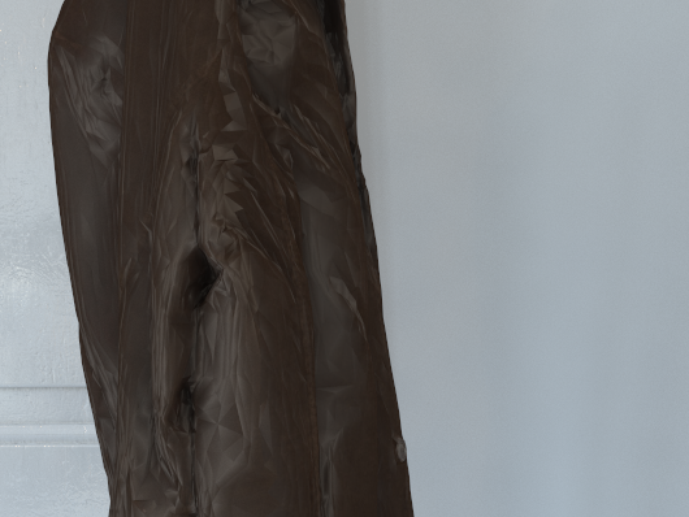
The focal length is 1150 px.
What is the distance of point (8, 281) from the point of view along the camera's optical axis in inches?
44.3

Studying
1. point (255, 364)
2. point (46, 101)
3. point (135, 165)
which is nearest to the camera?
point (255, 364)

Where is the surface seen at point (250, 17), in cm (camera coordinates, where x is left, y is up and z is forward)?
(6, 15, 73)

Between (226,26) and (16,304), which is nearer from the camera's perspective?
(226,26)

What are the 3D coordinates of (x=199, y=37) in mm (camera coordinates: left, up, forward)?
(86, 131, 676)

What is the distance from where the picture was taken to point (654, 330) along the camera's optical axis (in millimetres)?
1138

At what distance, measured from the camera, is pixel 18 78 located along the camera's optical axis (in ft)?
3.65

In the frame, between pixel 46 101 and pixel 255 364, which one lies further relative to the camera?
pixel 46 101

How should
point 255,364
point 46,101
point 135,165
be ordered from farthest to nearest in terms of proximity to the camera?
1. point 46,101
2. point 135,165
3. point 255,364

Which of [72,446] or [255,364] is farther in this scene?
[72,446]

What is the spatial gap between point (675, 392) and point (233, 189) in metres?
0.63

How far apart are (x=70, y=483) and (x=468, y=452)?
397 millimetres

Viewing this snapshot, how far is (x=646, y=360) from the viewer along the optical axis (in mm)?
1141

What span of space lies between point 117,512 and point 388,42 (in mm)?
617

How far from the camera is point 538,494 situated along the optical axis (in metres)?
1.16

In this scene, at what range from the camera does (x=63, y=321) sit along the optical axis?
112 cm

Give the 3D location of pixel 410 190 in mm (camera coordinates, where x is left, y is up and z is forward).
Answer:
(-64, 68, 1158)

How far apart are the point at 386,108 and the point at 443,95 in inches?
2.2

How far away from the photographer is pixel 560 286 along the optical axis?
1.15 metres

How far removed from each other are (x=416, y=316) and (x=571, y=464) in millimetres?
207

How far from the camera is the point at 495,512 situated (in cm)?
117

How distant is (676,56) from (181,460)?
68cm

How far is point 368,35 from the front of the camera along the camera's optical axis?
3.79ft
